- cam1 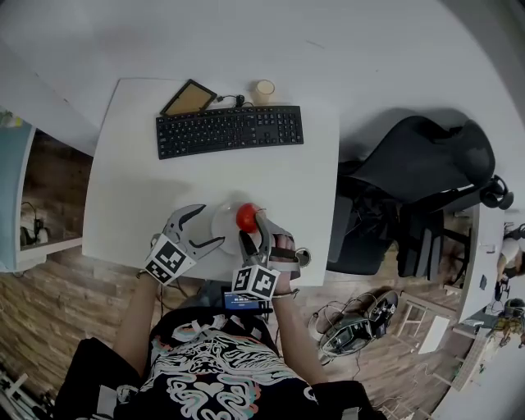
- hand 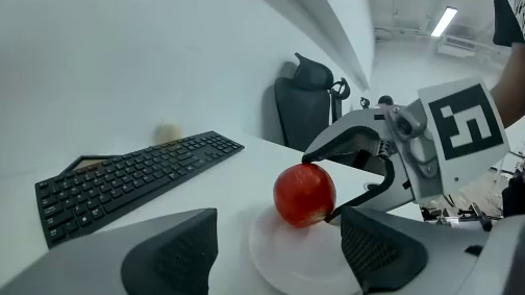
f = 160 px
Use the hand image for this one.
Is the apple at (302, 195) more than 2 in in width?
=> Yep.
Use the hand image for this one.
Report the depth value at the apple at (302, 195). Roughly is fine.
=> The apple at (302, 195) sits about 6 in away.
